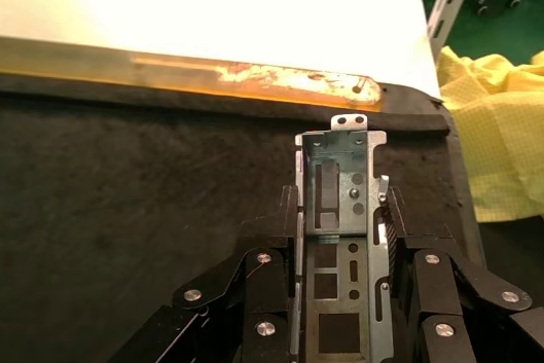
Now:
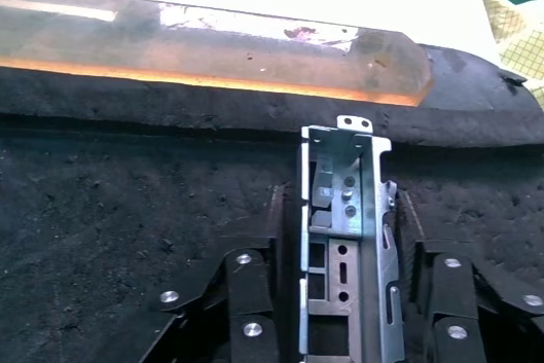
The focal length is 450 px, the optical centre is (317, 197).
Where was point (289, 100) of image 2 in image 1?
[309, 107]
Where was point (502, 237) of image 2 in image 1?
[412, 173]
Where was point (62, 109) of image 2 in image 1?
[209, 108]
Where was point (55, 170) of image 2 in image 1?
[206, 132]
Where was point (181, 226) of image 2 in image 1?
[258, 157]
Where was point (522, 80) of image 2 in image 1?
[441, 102]
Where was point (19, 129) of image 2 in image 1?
[191, 116]
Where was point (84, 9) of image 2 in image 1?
[215, 67]
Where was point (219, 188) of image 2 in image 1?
[275, 143]
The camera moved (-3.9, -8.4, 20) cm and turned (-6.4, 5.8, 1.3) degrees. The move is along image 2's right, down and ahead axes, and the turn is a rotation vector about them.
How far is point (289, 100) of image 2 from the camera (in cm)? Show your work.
In image 1: (309, 107)
Lens distortion: small
Without the rotation = (309, 107) rotated by (6.4, -5.8, -1.3) degrees = (260, 53)
Shift in y = 53 − 100 = -47 px
Pixels from centre = 53 − 197 = -144 px
Depth = (focal length × move down − pixels from centre × move ahead) ÷ shift = (450 × (-8.4) − (-144) × 20) ÷ (-47) = (-3780 − (-2880)) ÷ (-47) = -900 ÷ (-47) = 19.1 cm
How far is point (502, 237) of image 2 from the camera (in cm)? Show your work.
In image 1: (412, 173)
Lens distortion: small
Without the rotation = (412, 173) rotated by (6.4, -5.8, -1.3) degrees = (365, 121)
Shift in x = 365 − 502 = -137 px
Pixels from centre = 365 − 317 = 48 px
Depth = (focal length × move right − pixels from centre × move ahead) ÷ shift = (450 × (-3.9) − 48 × 20) ÷ (-137) = (-1755 − 960) ÷ (-137) = -2715 ÷ (-137) = 19.8 cm
